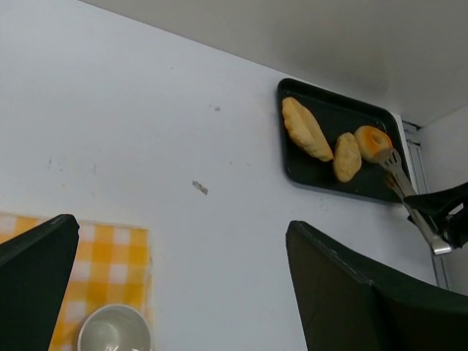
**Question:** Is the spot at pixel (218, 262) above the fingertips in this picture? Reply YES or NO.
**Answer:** NO

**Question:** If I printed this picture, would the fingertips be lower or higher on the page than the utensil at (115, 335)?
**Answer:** higher

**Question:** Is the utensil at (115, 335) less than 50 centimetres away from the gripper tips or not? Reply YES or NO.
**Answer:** YES

